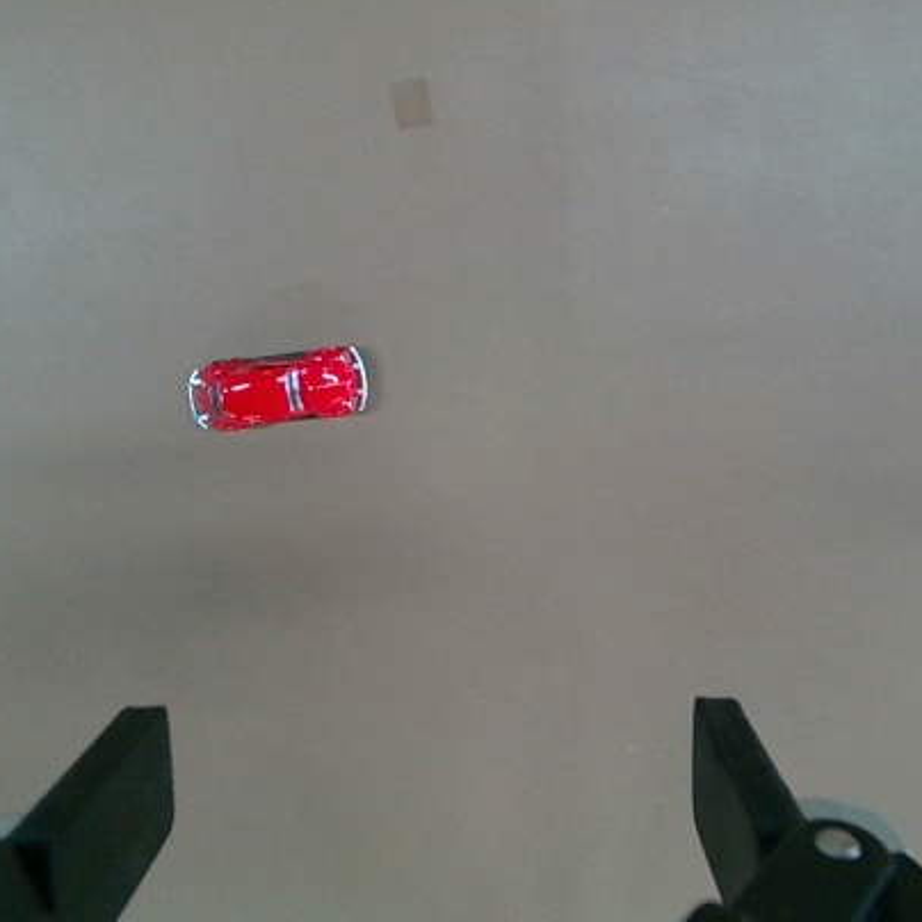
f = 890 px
Operator: The toy length in mm? Use a full sentence.
Robot: Physically, the toy is about 119 mm in length.
Operator: How wide does the hand have to open to take the toy in mm? Use a full sentence.
Robot: The true width of the toy is 43 mm.
Operator: What's the distance from my viewpoint to the toy in mm? Use a full sentence.
Robot: Looking through the camera, the toy is about 569 mm away.
